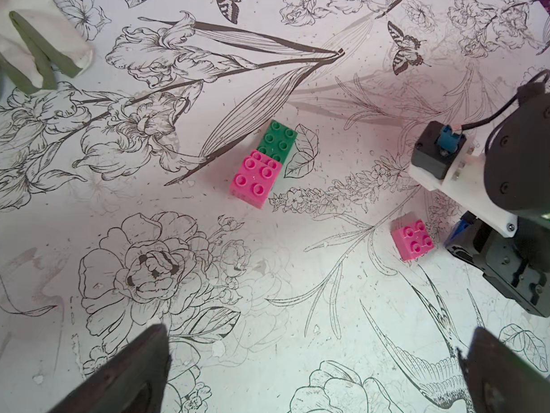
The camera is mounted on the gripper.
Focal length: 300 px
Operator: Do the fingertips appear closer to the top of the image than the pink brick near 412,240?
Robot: no
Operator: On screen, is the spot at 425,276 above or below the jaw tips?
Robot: above
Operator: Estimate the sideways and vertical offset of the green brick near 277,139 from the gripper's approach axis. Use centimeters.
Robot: 4.3 centimetres left, then 2.6 centimetres down
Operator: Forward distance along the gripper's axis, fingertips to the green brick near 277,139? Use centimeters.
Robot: approximately 23.4 centimetres
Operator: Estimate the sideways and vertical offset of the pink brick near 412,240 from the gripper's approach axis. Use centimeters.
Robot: 9.8 centimetres right, then 11.5 centimetres down
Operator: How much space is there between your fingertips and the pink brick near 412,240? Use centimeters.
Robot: approximately 24.4 centimetres
